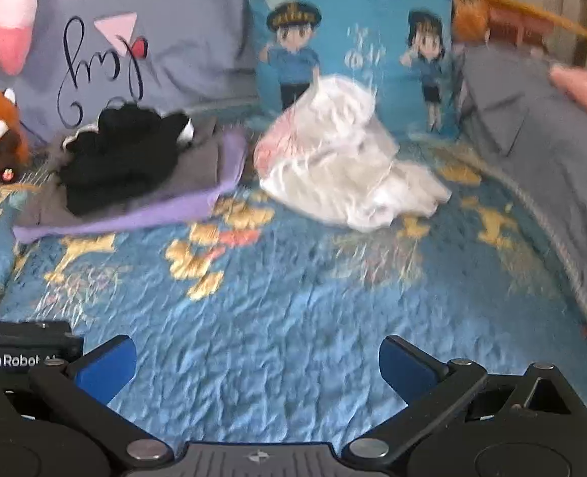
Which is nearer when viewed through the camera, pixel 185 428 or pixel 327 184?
pixel 185 428

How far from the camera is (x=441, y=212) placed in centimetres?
49.9

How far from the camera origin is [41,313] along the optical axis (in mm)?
393

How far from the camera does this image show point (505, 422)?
0.193 ft

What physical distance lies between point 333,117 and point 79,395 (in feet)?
1.606

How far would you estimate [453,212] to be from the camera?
1.639ft

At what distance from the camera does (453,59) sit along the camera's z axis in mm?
654

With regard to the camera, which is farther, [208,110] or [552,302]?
[208,110]

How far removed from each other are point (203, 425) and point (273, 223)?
271 mm

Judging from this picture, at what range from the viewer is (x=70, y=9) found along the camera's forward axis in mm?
626

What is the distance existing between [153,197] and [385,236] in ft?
0.987

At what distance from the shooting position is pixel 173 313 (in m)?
0.384

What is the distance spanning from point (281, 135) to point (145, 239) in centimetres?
24.5

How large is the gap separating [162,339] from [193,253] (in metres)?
0.124

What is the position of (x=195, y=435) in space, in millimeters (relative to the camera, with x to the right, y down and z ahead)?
(-82, 170, 286)

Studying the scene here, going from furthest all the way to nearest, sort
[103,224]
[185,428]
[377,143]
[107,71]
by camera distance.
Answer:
[107,71]
[377,143]
[103,224]
[185,428]

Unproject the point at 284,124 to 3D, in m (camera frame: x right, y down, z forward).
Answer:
(-0.012, -0.168, 0.538)

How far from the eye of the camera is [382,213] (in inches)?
18.47

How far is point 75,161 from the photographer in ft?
1.491

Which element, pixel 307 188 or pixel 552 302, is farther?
pixel 307 188

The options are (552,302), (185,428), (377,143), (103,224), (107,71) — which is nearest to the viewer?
(185,428)

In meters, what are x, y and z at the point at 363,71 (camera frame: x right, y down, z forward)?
(0.128, -0.296, 0.619)

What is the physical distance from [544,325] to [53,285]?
61.5 centimetres
